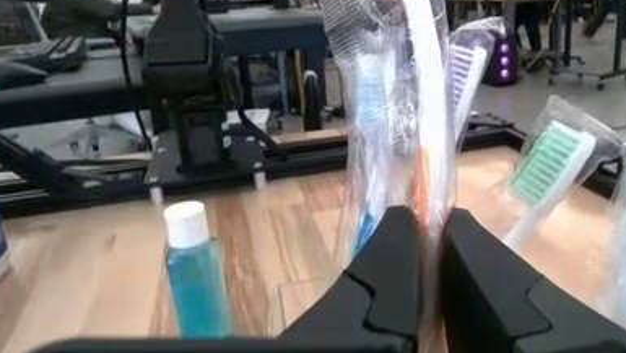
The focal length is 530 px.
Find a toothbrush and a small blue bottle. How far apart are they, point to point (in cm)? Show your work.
Toothbrush: at (548, 171), depth ≈ 16.8 cm
Small blue bottle: at (194, 278), depth ≈ 30.0 cm
Offset across the image ≈ 17.4 cm
Depth offset = 30.0 - 16.8 = 13.2 cm
Distance = √(offset across the image² + depth offset²) = √(17.4² + 13.2²) = 21.8 cm
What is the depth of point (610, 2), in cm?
481.3
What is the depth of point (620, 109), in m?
3.961
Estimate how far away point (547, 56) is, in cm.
513.5
